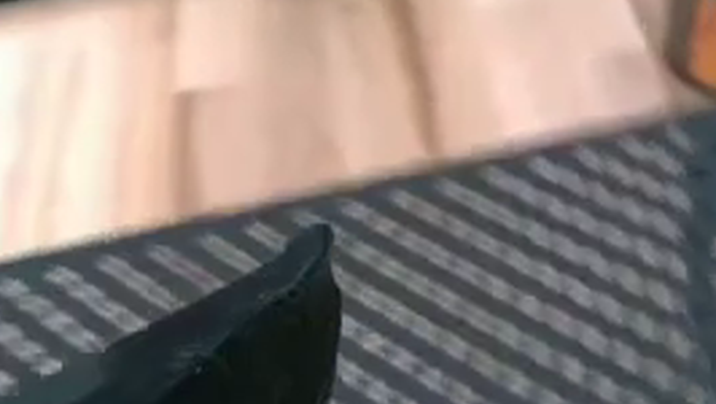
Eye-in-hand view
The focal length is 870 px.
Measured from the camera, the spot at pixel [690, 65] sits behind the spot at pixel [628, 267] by 18 centimetres.
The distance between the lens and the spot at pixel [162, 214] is 50 centimetres.
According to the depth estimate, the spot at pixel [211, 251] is 30 centimetres from the camera.
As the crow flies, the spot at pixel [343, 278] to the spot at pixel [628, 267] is 9 centimetres.
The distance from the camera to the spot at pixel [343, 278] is 28 centimetres.
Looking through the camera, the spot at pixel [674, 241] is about 26 centimetres away.
